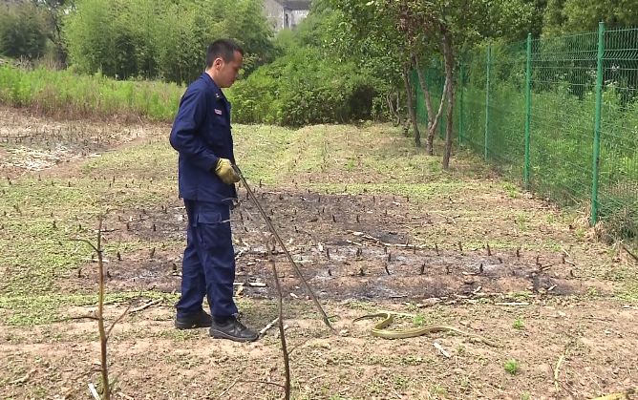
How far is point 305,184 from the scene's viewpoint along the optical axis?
970 cm

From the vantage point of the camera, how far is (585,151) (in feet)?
23.8

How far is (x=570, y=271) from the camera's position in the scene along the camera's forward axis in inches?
212

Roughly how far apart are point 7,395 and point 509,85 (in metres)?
8.39

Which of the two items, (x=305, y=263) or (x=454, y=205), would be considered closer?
(x=305, y=263)

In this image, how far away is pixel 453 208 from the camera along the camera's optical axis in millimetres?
7965

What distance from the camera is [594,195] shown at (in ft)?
22.5

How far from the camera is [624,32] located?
6316 millimetres

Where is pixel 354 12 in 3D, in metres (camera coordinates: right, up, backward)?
(0.62, 3.25, -12.12)

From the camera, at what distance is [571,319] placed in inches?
173

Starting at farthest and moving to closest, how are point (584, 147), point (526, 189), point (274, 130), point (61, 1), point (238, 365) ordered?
point (61, 1) > point (274, 130) > point (526, 189) > point (584, 147) > point (238, 365)

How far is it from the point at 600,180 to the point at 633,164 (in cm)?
74

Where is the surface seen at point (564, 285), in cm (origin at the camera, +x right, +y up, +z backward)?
(180, -63, -512)

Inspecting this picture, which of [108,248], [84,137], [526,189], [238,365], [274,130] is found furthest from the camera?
[274,130]

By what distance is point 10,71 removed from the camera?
19188 mm

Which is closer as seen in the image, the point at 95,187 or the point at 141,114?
the point at 95,187

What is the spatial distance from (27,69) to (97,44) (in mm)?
7481

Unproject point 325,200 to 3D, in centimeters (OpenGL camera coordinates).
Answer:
(8, 0, -845)

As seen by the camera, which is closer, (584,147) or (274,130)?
(584,147)

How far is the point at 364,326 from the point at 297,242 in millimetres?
2226

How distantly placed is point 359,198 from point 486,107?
3630 millimetres

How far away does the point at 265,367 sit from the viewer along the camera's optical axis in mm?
3641

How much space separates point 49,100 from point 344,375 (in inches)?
672
